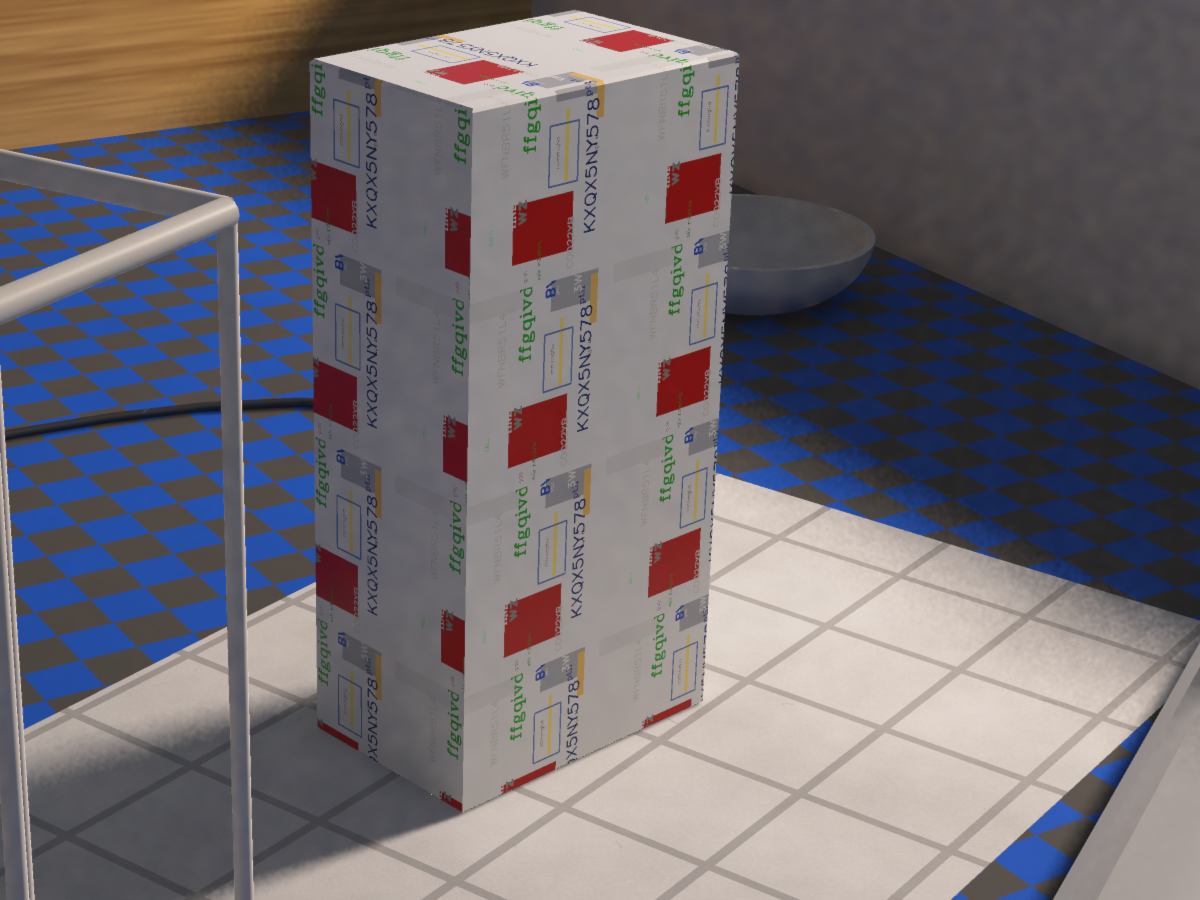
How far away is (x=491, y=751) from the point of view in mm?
623

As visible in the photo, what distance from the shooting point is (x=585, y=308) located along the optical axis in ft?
1.963

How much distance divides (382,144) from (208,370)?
1.105 feet

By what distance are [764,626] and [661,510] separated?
0.095 meters

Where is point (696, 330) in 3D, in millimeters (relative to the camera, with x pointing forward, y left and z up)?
(631, -25, 30)

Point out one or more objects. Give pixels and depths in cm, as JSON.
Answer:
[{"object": "box", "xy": [515, 390], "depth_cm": 59.0}]

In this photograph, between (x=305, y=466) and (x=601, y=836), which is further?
(x=305, y=466)

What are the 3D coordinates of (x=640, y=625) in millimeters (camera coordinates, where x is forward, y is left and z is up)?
(651, -11, -46)

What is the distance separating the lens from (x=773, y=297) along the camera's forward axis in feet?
3.105

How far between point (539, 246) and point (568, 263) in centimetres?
1.2

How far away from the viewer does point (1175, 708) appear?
2.113ft

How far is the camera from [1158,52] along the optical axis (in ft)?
3.012

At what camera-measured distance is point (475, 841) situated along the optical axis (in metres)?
0.612

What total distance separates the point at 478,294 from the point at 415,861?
0.140m

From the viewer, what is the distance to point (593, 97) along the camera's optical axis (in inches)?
22.77

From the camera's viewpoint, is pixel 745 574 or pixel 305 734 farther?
pixel 745 574

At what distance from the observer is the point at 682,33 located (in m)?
1.172
